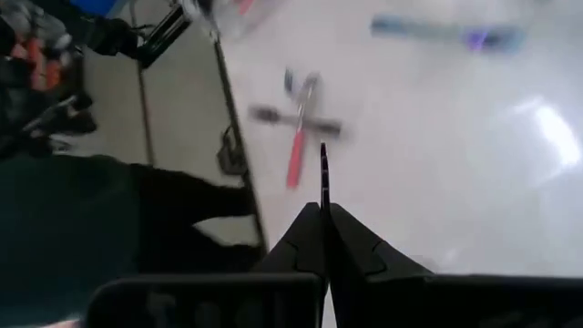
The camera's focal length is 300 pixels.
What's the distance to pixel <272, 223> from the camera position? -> 512 mm
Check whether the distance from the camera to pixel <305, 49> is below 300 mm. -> no
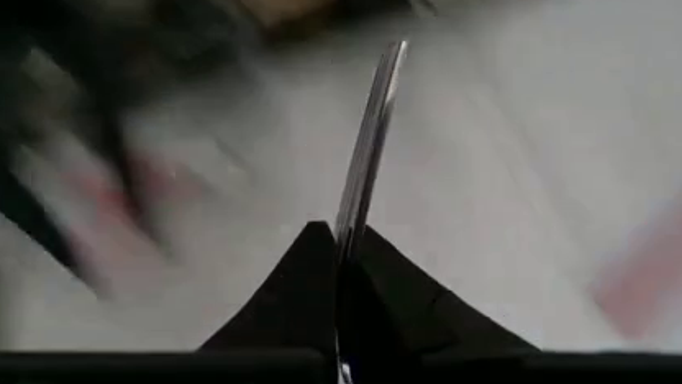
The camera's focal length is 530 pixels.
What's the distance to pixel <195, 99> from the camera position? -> 449 mm
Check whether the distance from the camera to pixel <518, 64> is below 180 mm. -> no
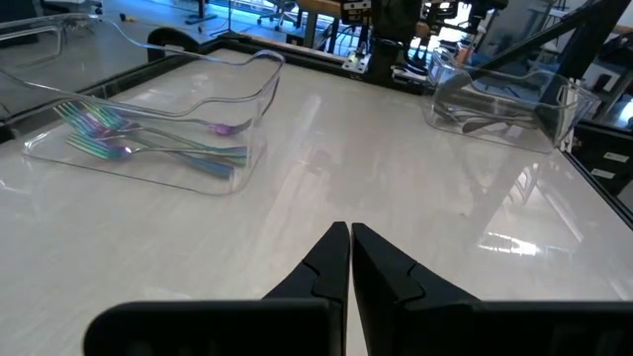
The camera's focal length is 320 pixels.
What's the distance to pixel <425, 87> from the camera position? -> 730 mm
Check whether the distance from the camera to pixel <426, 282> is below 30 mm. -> no
